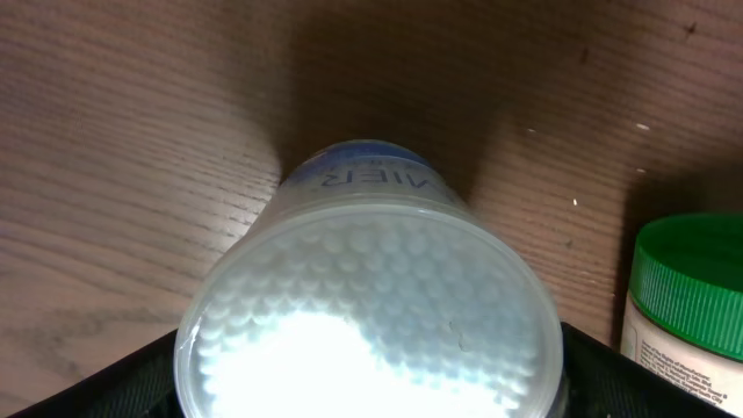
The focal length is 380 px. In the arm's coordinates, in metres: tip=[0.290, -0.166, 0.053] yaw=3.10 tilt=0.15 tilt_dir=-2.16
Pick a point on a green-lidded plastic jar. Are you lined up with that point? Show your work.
Green-lidded plastic jar: pixel (682, 336)
Where the gripper would land: (370, 343)
Offset right in the image ≈ 0.104 m
Offset up in the image ≈ -0.015 m
Image right, in the arm's axes = (cos(yaw), sin(yaw)) = (cos(3.10), sin(3.10)) = (-0.999, 0.042)
Image up, in the arm's axes = (-sin(yaw), cos(yaw)) = (-0.042, -0.999)
Move = offset right * image right + offset up * image up = 0.104 * (-0.999, 0.042) + (-0.015) * (-0.042, -0.999) = (-0.103, 0.019) m
Target = tip + move = (0.290, -0.166) + (-0.103, 0.019) = (0.187, -0.147) m
Distance to move = sqrt((-0.103)^2 + 0.019^2) = 0.105 m
Lined up (within 0.02 m)? 0.105 >= 0.02, so no
